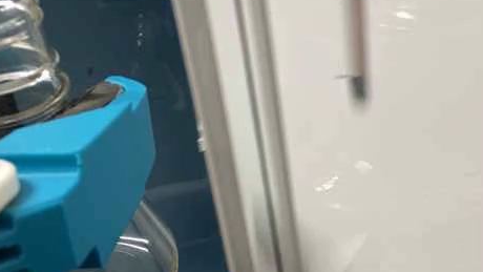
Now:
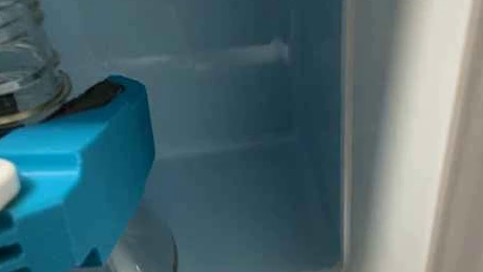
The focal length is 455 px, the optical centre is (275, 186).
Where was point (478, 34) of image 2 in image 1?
[217, 178]
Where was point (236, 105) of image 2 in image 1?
[175, 218]
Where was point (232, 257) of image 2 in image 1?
out of view
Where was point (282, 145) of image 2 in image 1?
[209, 241]
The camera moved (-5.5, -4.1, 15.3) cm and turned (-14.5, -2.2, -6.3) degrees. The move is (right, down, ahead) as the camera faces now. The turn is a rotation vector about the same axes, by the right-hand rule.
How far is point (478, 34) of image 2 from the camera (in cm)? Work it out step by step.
Same point in image 1: (217, 178)
Lens distortion: small
Corrected for the turn = (217, 178) rotated by (14.5, 2.2, 6.3) degrees = (241, 55)
Parallax in x = 241 - 478 = -237 px
Pixels from centre = 241 - 275 = -34 px
Depth = (focal length · move right - pixels from centre · move ahead) / parallax = (455 · (-5.5) - (-34) · 15.3) / (-237) = (-2502.5 - (-520.2)) / (-237) = -1982.3 / (-237) = 8.4 cm
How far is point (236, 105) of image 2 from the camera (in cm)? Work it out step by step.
Same point in image 1: (175, 218)
Lens distortion: small
Corrected for the turn = (175, 218) rotated by (14.5, 2.2, 6.3) degrees = (195, 92)
Parallax in x = 195 - 236 = -41 px
Pixels from centre = 195 - 275 = -80 px
Depth = (focal length · move right - pixels from centre · move ahead) / parallax = (455 · (-5.5) - (-80) · 15.3) / (-41) = (-2502.5 - (-1224)) / (-41) = -1278.5 / (-41) = 31.2 cm
